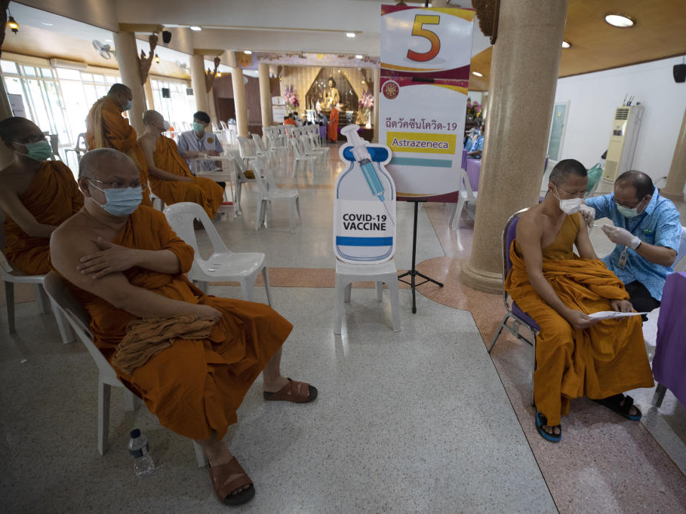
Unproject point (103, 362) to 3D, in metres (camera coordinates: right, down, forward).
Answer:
(-0.91, 0.40, 1.45)

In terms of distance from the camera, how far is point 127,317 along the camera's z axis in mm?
1457

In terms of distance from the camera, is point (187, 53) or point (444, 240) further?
point (187, 53)

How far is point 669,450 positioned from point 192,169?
200 inches

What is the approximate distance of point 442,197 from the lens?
2.61 metres

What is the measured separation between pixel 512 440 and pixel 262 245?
3046mm

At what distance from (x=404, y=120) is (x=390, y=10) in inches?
25.1

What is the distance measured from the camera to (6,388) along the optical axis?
1987 mm

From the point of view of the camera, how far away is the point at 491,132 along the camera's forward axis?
9.00 ft

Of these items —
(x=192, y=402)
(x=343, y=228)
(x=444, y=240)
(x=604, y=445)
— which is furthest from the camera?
(x=444, y=240)

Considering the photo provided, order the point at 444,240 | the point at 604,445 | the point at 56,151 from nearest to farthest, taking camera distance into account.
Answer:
1. the point at 604,445
2. the point at 444,240
3. the point at 56,151

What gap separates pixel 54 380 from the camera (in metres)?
2.03

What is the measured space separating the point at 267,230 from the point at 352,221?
7.71 feet

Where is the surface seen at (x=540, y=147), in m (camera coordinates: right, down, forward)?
(1.39, -0.77, 2.64)

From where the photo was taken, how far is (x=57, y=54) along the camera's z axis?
1034cm

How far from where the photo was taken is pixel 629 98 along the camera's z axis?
7.40 metres

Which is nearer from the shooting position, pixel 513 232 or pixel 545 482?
pixel 545 482

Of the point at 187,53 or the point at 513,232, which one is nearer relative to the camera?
the point at 513,232

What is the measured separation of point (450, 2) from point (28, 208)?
21.8 feet

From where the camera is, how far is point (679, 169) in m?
6.17

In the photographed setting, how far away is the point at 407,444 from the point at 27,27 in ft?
35.9

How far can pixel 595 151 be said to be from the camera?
8.51 m

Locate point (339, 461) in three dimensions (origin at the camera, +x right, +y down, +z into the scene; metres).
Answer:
(-0.02, 0.84, 1.55)
